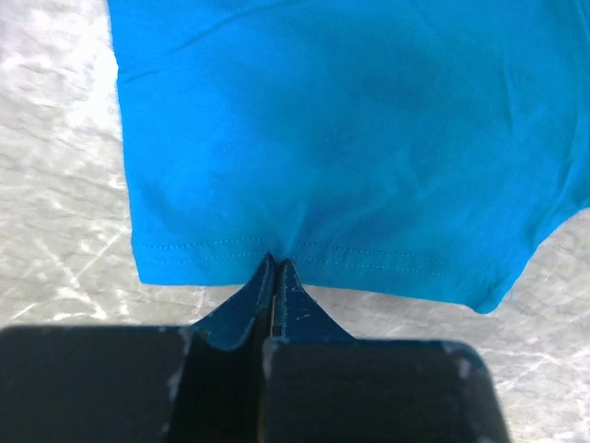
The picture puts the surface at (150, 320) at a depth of 16.8 centimetres.
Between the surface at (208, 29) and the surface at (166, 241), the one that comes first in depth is the surface at (208, 29).
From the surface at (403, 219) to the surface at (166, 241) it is 9.5 centimetres.
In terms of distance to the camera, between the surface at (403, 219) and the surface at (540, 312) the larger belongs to the surface at (540, 312).
